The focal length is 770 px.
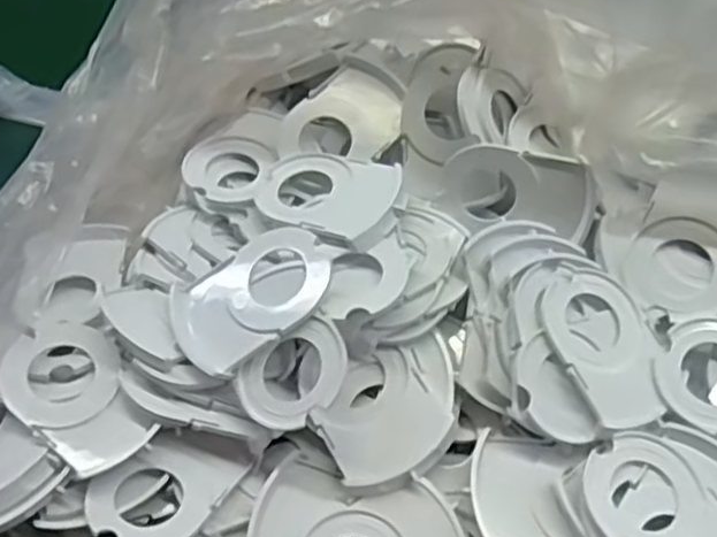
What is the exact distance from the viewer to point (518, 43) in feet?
1.321

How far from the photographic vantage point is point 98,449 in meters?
0.351

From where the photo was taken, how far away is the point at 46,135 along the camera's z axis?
412 millimetres

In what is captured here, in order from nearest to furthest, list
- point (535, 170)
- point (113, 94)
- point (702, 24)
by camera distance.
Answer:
1. point (702, 24)
2. point (535, 170)
3. point (113, 94)

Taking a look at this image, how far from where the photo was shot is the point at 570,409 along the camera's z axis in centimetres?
35.2

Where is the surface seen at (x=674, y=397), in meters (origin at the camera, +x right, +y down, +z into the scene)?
(0.147, 0.059, 0.356)

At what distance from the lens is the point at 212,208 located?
41.2 cm

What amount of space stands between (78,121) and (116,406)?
161 mm

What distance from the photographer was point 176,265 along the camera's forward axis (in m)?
0.389

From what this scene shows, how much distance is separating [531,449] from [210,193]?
21.0 centimetres

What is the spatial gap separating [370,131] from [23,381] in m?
0.219

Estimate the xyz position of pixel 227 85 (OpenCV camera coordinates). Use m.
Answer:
(-0.072, -0.101, 0.419)

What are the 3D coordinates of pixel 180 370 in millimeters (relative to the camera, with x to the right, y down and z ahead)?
(-83, 47, 357)

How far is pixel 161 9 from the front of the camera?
44.9 cm

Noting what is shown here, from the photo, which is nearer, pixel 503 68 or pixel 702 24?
pixel 702 24

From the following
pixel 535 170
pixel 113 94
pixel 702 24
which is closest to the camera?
pixel 702 24

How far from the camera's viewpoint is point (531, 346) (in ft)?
1.166

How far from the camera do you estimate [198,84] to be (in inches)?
16.31

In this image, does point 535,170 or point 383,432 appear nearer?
point 383,432

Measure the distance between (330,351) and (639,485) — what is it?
14.6cm

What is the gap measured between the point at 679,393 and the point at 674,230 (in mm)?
80

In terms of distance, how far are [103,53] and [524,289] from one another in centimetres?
27.4

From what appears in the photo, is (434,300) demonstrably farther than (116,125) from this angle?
No
